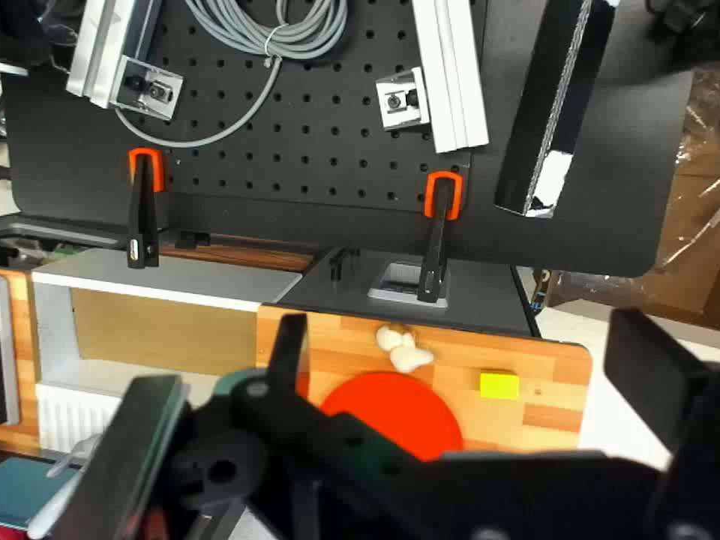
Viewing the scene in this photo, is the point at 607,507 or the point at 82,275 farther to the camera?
the point at 82,275

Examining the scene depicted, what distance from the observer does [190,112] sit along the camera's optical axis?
51.2 centimetres

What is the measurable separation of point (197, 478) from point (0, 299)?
2.468 ft

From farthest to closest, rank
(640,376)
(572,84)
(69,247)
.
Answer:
(69,247)
(572,84)
(640,376)

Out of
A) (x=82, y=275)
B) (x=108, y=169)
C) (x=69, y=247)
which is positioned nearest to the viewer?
(x=108, y=169)

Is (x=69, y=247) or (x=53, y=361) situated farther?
(x=69, y=247)

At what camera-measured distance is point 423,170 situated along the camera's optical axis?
1.608ft

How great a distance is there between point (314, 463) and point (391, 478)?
0.54 inches

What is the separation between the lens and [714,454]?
0.088 m

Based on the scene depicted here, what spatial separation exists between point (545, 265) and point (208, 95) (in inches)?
13.61

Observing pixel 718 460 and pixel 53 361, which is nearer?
pixel 718 460

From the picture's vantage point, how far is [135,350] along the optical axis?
830 mm

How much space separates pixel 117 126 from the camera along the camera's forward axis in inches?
21.23

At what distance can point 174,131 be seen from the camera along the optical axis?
0.521m

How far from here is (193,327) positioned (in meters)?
0.802

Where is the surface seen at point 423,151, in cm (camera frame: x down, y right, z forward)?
(-10.4, 5.5, 47.9)

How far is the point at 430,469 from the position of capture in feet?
0.276

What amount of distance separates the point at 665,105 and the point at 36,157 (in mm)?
595

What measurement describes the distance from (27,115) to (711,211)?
1.192 m

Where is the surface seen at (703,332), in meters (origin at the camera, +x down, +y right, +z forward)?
(0.105, 0.574, 0.914)

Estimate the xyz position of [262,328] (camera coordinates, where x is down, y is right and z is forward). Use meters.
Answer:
(0.072, -0.121, 0.680)

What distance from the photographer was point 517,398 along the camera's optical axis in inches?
25.60

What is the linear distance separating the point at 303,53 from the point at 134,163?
193 millimetres
